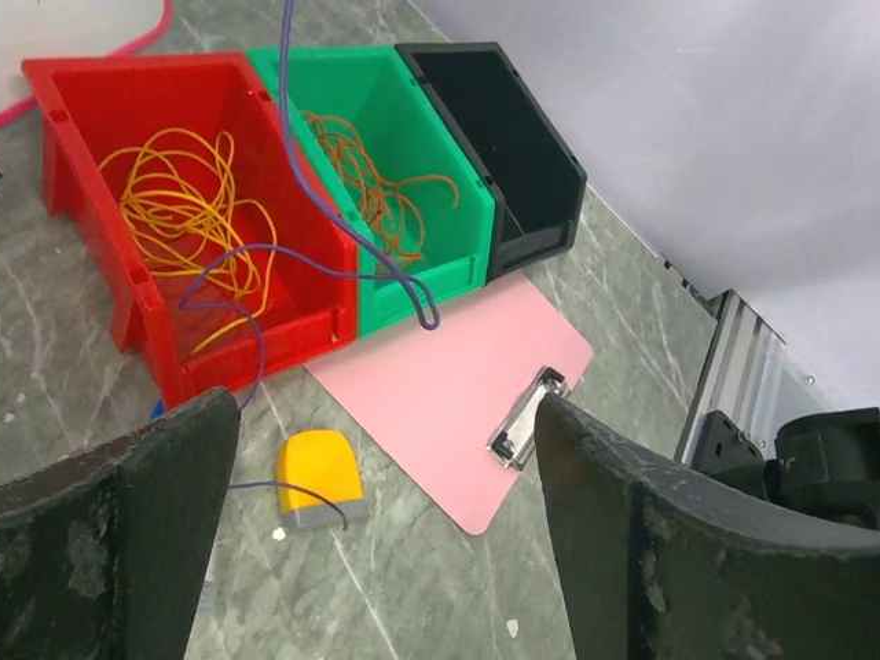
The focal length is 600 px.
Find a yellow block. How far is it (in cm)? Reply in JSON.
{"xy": [318, 473], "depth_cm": 32.5}
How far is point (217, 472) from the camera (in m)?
0.134
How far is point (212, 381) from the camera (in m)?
0.302
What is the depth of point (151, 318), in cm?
26.2
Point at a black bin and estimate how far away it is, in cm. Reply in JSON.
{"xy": [501, 132], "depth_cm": 51.4}
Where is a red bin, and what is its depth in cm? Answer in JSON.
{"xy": [88, 165], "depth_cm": 27.2}
